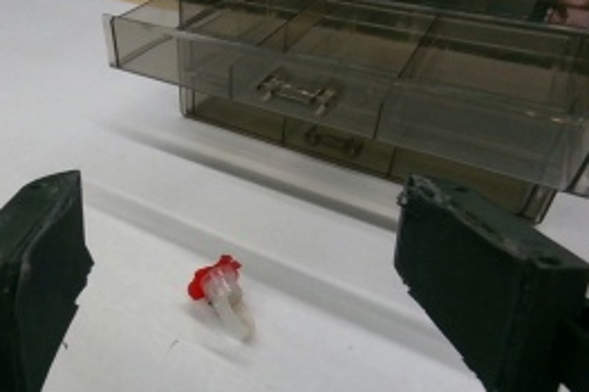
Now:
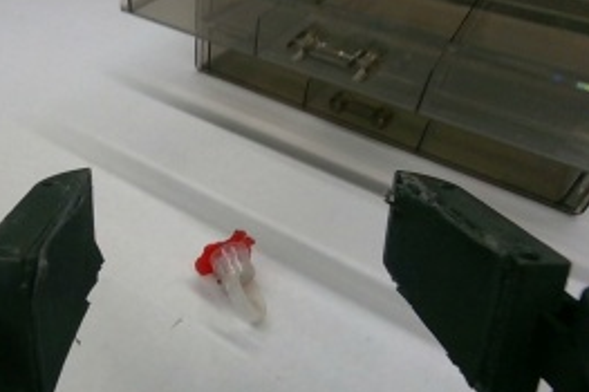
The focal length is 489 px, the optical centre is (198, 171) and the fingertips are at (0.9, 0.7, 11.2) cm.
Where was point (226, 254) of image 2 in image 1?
[214, 277]
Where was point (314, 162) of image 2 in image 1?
[294, 192]
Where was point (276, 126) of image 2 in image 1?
[258, 162]
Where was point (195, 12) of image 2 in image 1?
[178, 64]
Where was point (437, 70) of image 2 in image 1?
[390, 101]
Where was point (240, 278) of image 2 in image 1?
[229, 299]
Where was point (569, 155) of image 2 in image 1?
[522, 171]
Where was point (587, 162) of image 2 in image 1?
[538, 176]
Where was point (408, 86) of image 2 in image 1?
[368, 116]
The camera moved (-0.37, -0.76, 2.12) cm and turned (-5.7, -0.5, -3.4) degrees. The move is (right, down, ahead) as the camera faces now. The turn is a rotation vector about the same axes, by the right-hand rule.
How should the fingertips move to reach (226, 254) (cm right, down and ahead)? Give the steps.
In image 1: (214, 277)
Lens distortion: small
Without the rotation = (214, 277) rotated by (5.7, 0.5, 3.4) degrees = (213, 228)
Shift in y = 228 - 254 = -26 px
Pixels from centre = 228 - 171 = 57 px
Depth = (focal length * move down - pixels from centre * move ahead) / shift = (489 * (-0.76) - 57 * 2.12) / (-26) = (-371.64 - 120.84) / (-26) = -492.48 / (-26) = 18.9 cm
Right of the camera = (x - centre x) * depth / focal length = (226 - 198) * 18.9 / 489 = 1.1 cm
Down from the camera = (y - centre y) * depth / focal length = (254 - 171) * 18.9 / 489 = 3.2 cm
Offset = (right, down, depth) - fingertips = (1.1, 3.2, 18.9) - (0.9, 0.7, 11.2) = (0.2, 2.5, 7.7) cm
Between the fingers? no
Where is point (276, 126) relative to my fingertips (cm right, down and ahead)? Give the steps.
In image 1: (258, 162)
Lens distortion: small
Without the rotation = (258, 162) rotated by (5.7, 0.5, 3.4) degrees = (265, 117)
Shift in x = 265 - 276 = -11 px
Pixels from centre = 265 - 198 = 67 px
Depth = (focal length * move right - pixels from centre * move ahead) / shift = (489 * (-0.37) - 67 * 2.12) / (-11) = (-180.93 - 142.04) / (-11) = -322.97 / (-11) = 29.4 cm
Right of the camera = (x - centre x) * depth / focal length = (276 - 198) * 29.4 / 489 = 4.7 cm
Down from the camera = (y - centre y) * depth / focal length = (126 - 171) * 29.4 / 489 = -2.7 cm
Offset = (right, down, depth) - fingertips = (4.7, -2.7, 29.4) - (0.9, 0.7, 11.2) = (3.8, -3.4, 18.2) cm
Between the fingers? no
